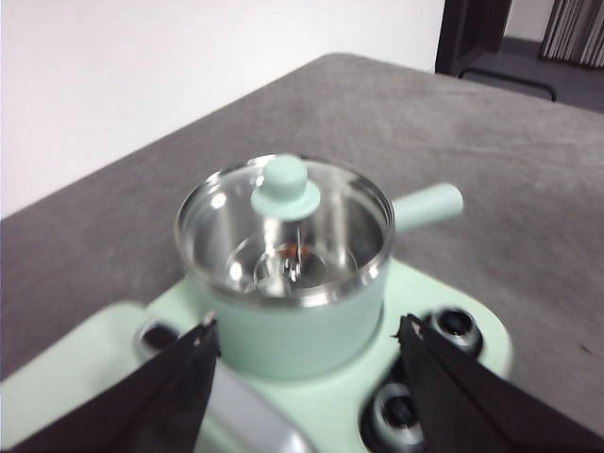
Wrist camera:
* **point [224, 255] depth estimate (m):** 0.35
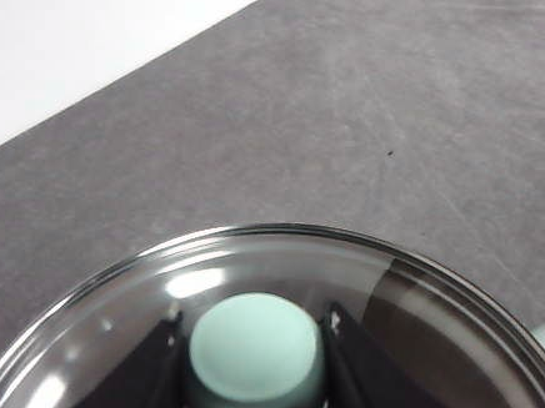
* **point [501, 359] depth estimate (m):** 0.17
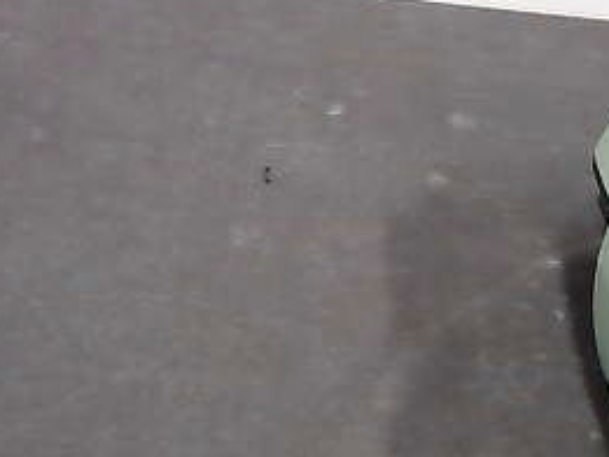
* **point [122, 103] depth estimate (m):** 0.52
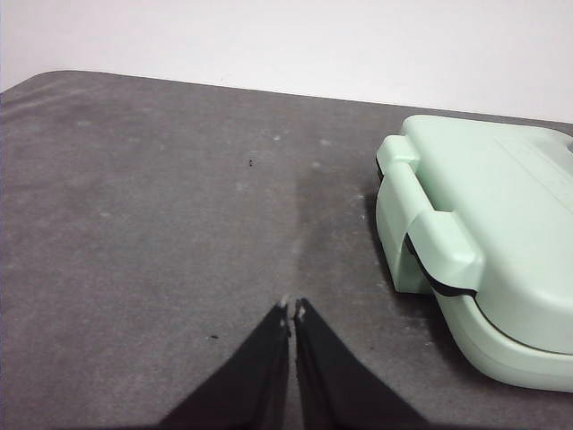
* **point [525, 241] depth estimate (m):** 0.22
